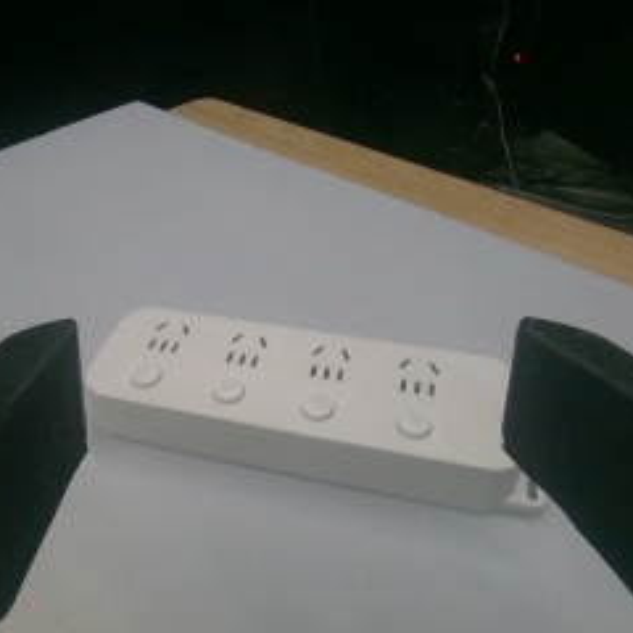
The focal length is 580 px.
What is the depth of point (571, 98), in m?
1.601
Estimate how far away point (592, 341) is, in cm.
8.7
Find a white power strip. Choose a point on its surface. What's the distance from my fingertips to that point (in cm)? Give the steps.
Where the fingertips would meet: pixel (279, 349), depth ≈ 11.2 cm
White power strip: pixel (341, 410), depth ≈ 25.6 cm
Ahead = object depth - fingertip depth = 25.6 - 11.2 = 14.4 cm
Right of the fingertips ≈ 3.9 cm
Down from the fingertips ≈ 3.5 cm
Straight-line distance = √(ahead² + right² + down²) = √(14.4² + 3.9² + 3.5²) = 15.3 cm
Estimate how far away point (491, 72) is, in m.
1.914
